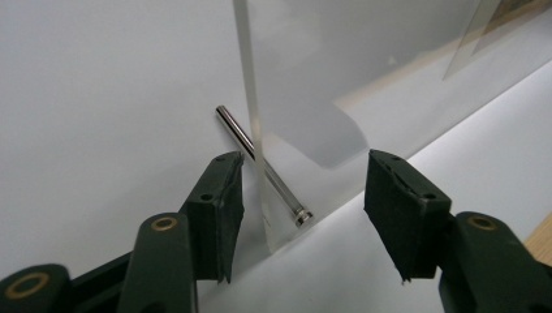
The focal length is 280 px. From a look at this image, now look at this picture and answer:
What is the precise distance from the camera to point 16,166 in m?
0.114

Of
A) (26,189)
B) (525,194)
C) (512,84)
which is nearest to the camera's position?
(26,189)

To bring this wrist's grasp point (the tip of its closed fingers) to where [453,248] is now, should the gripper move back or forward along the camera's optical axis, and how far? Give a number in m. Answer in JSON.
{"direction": "back", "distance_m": 0.050}

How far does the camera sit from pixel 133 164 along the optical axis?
4.72 inches

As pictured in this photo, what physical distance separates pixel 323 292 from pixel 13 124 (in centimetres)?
14.9

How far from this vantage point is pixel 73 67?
0.140 metres

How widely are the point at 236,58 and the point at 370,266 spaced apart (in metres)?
0.123

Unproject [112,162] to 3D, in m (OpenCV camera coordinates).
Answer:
(-0.069, 0.003, 0.120)

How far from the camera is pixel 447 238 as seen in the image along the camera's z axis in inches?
2.60

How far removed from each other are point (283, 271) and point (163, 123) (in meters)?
0.085

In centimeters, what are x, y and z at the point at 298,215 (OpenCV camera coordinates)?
(1.0, 2.4, 11.3)

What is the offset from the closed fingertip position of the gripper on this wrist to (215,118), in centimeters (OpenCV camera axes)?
(-3.9, -2.5, 2.4)

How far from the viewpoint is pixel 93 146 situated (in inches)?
4.81

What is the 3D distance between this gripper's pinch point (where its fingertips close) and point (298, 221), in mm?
20

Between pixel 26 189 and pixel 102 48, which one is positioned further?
pixel 102 48

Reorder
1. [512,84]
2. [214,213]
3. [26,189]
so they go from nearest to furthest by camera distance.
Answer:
[214,213]
[26,189]
[512,84]

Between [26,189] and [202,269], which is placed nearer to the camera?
[202,269]

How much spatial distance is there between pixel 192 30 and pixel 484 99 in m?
0.181

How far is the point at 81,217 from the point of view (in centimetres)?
10.8

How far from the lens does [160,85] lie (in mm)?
141

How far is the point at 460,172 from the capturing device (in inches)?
5.57

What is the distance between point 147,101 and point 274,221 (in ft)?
0.279

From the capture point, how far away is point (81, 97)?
0.133m

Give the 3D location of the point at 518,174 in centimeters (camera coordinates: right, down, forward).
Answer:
(12.7, 0.9, 14.6)

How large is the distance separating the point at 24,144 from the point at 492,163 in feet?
0.732

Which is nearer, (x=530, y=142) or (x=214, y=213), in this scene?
(x=214, y=213)

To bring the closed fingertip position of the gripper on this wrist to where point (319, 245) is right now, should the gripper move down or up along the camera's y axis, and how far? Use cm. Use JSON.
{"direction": "down", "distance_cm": 3.0}
